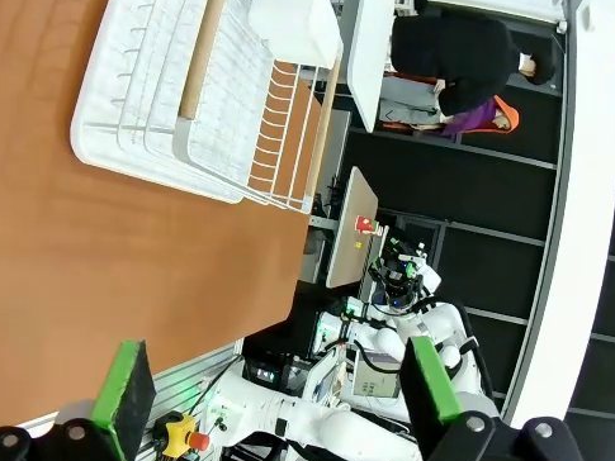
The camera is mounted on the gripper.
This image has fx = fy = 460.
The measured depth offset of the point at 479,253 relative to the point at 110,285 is 4.4 meters.
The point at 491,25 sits 2.5 meters from the camera.
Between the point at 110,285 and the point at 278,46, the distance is 0.4 meters.
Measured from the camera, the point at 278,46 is 0.7 meters away.
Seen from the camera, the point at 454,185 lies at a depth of 5.0 meters.
